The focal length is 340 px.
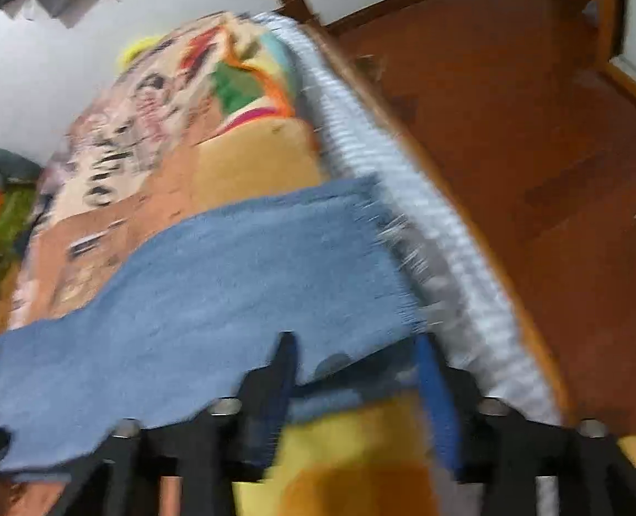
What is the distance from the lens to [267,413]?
0.261ft

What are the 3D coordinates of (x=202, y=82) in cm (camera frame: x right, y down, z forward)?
(-17.6, -25.6, 43.7)

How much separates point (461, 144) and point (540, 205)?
0.283 m

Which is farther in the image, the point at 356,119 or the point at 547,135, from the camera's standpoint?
the point at 547,135

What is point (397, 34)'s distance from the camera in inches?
47.79

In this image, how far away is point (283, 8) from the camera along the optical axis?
74.2 cm

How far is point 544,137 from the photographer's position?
2.438 feet

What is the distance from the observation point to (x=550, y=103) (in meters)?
0.775

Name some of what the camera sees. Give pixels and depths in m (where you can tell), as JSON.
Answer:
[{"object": "frayed hem", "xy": [394, 248]}, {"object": "wooden floor", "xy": [559, 144], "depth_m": 0.716}]

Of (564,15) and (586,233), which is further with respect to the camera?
(564,15)

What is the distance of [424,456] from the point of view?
0.471 feet

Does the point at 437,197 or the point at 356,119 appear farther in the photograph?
the point at 356,119

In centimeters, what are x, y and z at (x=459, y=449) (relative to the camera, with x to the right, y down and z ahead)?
(3.1, 4.4, 6.4)

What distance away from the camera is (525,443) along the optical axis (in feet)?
0.189

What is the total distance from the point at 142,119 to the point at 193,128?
0.262 metres

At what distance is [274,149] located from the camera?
0.902 ft

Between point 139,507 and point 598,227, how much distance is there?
884 mm

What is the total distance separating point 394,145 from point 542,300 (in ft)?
1.565
